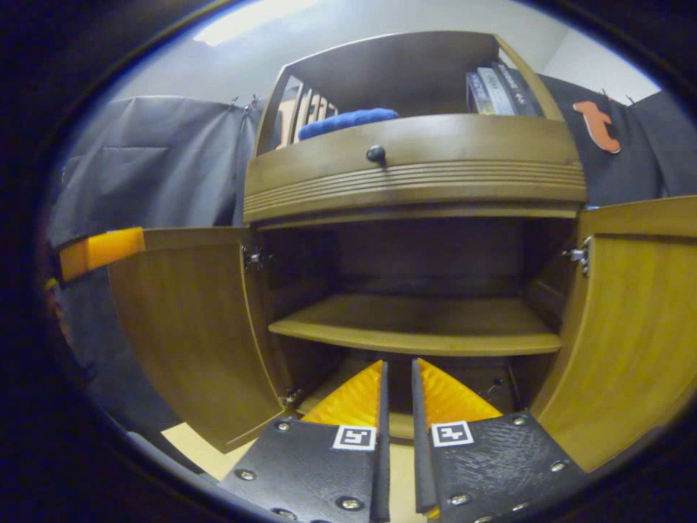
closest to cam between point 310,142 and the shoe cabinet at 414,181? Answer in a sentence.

The nearer to the camera, of point 310,142 and the shoe cabinet at 414,181, is the shoe cabinet at 414,181.

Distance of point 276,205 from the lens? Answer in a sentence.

The picture puts point 276,205 at a depth of 33.5 centimeters.

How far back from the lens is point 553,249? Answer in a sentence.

The estimated depth of point 553,249 from the camera is 25.1 centimeters.

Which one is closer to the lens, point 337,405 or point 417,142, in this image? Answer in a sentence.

Out of point 337,405 and point 417,142, closest to the camera is point 337,405.

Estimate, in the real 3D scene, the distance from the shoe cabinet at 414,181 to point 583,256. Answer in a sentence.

A straight line from the shoe cabinet at 414,181 to point 583,256 would be 22.0 centimeters long.

